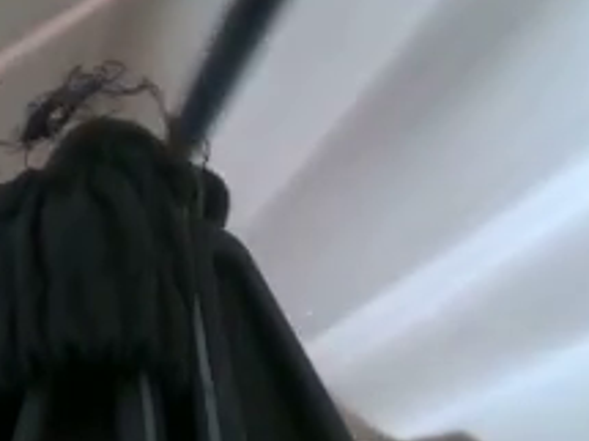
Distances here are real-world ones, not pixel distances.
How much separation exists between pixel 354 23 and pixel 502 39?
10.5cm

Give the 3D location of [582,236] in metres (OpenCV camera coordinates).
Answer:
(0.218, 0.015, 0.762)

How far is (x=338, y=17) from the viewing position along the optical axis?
0.662 metres

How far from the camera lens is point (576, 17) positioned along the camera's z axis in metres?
0.588

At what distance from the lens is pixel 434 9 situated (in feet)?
2.171

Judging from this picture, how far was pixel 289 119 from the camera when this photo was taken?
767 millimetres

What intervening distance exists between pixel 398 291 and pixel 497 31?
28.0 centimetres

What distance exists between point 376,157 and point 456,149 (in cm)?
8.3

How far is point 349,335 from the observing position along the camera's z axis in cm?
94.7

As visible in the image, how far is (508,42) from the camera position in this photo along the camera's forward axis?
0.627 meters

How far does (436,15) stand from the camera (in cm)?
66.2

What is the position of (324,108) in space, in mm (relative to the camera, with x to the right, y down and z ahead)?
(21, -92, 762)

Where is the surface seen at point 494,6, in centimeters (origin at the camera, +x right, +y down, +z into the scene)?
(12.3, -13.6, 62.2)

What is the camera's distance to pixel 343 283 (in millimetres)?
863

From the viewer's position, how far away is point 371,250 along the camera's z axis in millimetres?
813
